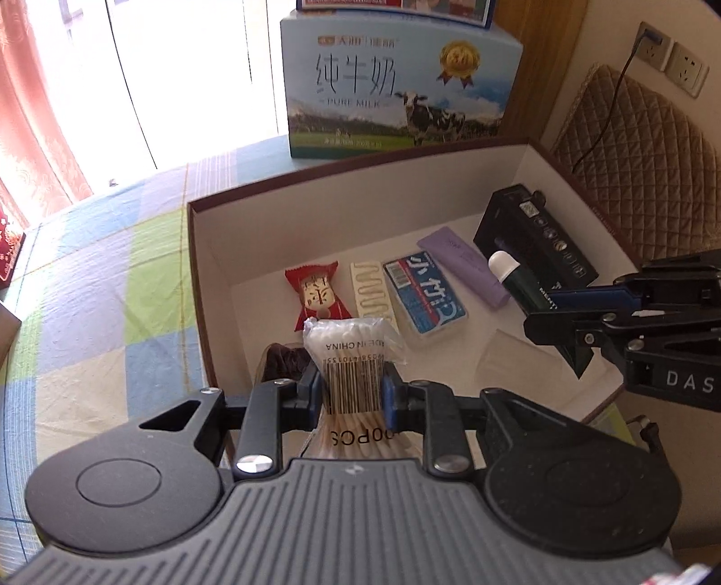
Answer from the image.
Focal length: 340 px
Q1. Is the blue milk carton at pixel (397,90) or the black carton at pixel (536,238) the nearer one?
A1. black carton

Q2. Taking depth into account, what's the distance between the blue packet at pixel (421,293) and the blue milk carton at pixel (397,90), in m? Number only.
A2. 0.241

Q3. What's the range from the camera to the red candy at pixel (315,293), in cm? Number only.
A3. 29.1

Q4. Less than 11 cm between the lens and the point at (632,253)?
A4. Nope.

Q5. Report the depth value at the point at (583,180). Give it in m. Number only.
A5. 0.591

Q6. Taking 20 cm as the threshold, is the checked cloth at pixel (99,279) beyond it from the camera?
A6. Yep.

